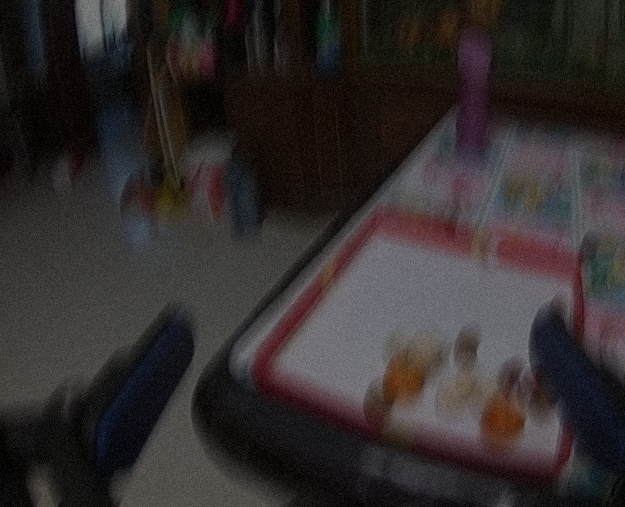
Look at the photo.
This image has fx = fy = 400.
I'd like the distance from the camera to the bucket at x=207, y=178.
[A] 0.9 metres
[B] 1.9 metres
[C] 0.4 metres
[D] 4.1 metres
B
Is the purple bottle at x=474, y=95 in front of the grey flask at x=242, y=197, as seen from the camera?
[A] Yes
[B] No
A
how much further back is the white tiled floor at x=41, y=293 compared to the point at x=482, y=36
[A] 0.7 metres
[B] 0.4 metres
B
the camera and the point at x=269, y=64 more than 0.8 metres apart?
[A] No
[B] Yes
B
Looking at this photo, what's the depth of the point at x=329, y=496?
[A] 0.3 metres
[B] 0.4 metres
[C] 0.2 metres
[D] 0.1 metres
A
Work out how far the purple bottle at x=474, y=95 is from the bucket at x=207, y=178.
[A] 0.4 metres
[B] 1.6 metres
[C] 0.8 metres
B
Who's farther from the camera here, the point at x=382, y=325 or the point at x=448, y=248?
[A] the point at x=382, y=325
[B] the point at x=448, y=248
B
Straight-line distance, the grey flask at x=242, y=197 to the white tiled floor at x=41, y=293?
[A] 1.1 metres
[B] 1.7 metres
A
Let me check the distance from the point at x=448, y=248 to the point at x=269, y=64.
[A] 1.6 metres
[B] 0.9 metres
A
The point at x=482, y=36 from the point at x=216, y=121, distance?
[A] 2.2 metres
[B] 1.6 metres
B
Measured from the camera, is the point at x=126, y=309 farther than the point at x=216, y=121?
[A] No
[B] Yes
A
